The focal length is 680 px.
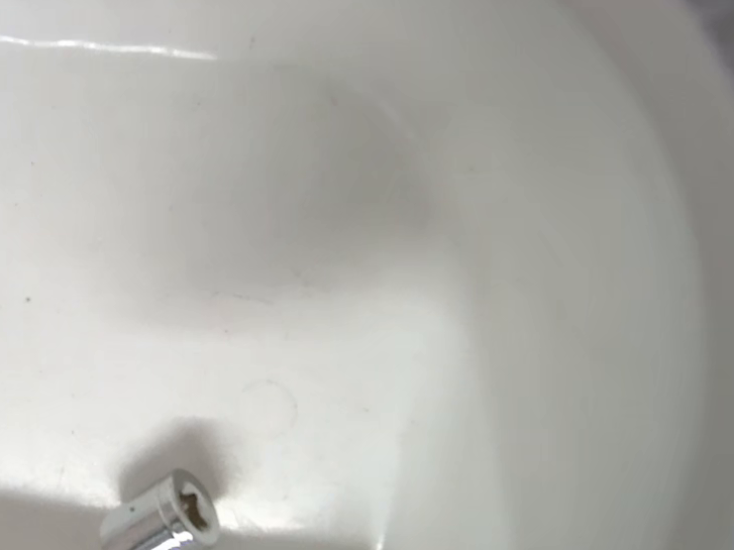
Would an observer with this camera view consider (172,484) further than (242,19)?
Yes

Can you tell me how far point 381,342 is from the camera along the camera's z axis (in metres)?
0.136

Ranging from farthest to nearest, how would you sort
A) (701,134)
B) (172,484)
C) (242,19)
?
(172,484), (242,19), (701,134)

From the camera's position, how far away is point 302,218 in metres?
0.128

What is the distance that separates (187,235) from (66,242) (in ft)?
0.082

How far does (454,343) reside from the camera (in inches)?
5.27

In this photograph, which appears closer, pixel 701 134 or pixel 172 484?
pixel 701 134

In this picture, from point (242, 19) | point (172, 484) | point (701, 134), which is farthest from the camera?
point (172, 484)

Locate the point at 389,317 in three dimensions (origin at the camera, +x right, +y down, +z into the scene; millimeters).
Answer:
(3, 7, 135)

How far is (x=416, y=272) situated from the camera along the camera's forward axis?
0.432ft

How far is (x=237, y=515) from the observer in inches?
5.71

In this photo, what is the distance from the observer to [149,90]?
0.119 m

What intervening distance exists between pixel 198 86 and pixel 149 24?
0.042 ft

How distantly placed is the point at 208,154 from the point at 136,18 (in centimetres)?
2.5

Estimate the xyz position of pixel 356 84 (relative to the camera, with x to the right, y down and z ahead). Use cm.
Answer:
(-0.3, -2.9, 12.0)

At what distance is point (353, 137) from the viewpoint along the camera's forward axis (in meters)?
0.124

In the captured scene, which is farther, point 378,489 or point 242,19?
point 378,489

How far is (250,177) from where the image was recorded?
12.5 cm

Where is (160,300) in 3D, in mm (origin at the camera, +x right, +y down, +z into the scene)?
(-40, 4, 131)

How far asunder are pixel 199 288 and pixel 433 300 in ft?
0.139

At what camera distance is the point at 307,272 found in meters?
0.131
